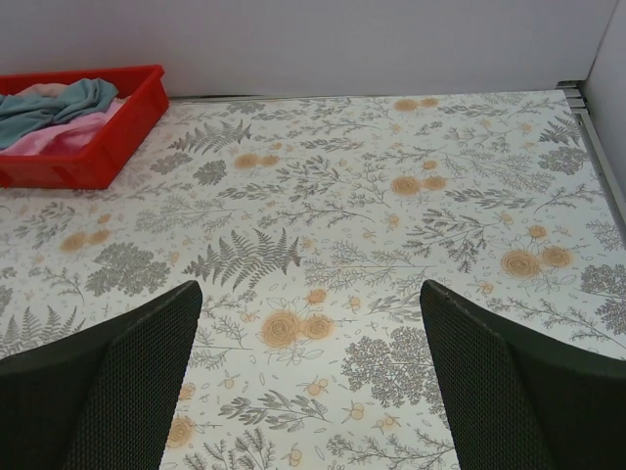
Estimate how far from the lens point (215, 98) is.
(A) 169mm
(B) 784mm
(C) 1689mm
(D) 364mm
=> (B) 784mm
Estimate how far from the lens point (65, 29) is.
(A) 761mm
(B) 260mm
(C) 445mm
(D) 152mm
=> (A) 761mm
Estimate how far from the lens point (362, 323) is.
(A) 847mm
(B) 415mm
(C) 1727mm
=> (B) 415mm
Estimate how far from the lens point (236, 137) is.
(A) 680mm
(B) 2151mm
(C) 1209mm
=> (A) 680mm
Estimate how far from the lens point (408, 227) is.
(A) 812mm
(B) 490mm
=> (B) 490mm
Estimate how far from the lens point (563, 79) is.
(A) 314mm
(B) 1306mm
(C) 154mm
(D) 641mm
=> (D) 641mm
